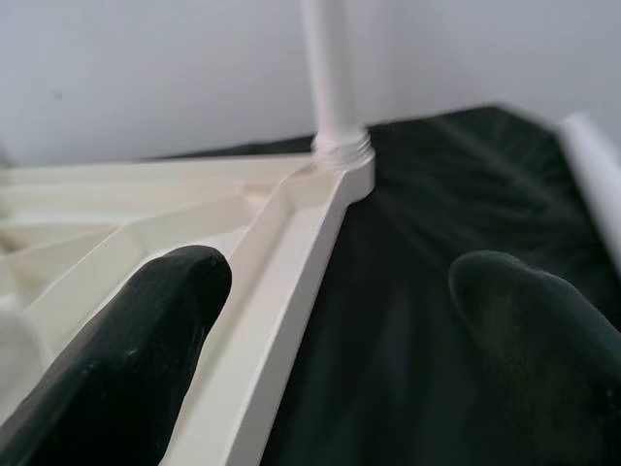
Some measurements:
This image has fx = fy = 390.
- distance camera to the spot at pixel 304,193 (centimeters): 36
- which nearer the spot at pixel 337,362 vs the spot at pixel 115,262: spot at pixel 337,362
- camera-nearest of the spot at pixel 332,38 and the spot at pixel 352,294: spot at pixel 352,294
- the spot at pixel 349,201 distance from viewpoint (centimeters): 37
- measured depth of the spot at pixel 373,330 (centimeters): 22
- the spot at pixel 304,193 / the spot at pixel 332,38 distance (centimeters): 13
- the spot at pixel 373,330 to the spot at pixel 349,201 straight line (centimeters): 17
